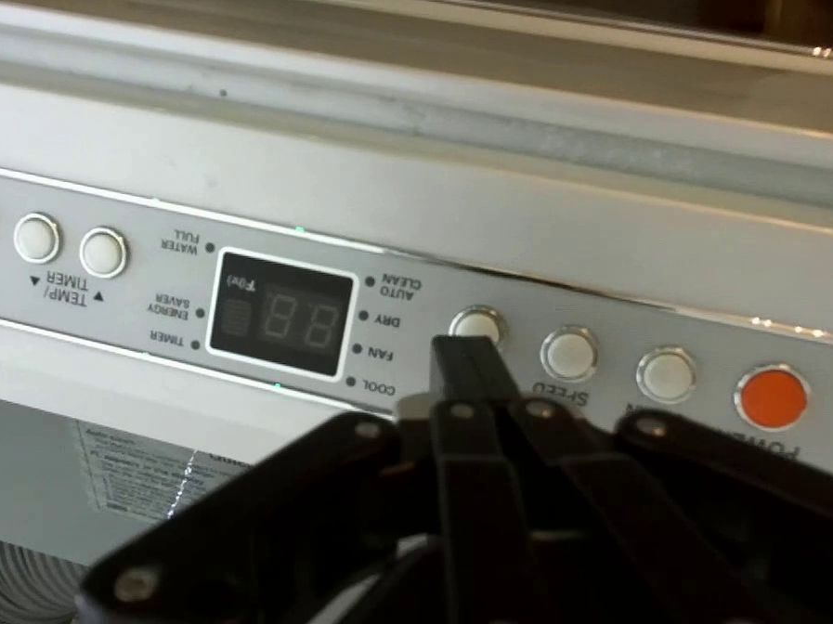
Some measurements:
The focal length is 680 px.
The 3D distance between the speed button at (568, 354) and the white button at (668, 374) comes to 2.7cm.
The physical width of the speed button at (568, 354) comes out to 1.6cm.
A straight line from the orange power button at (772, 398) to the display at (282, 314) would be 13.5cm long.
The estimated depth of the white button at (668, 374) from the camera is 18.4cm.
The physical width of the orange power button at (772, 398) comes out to 1.6cm.
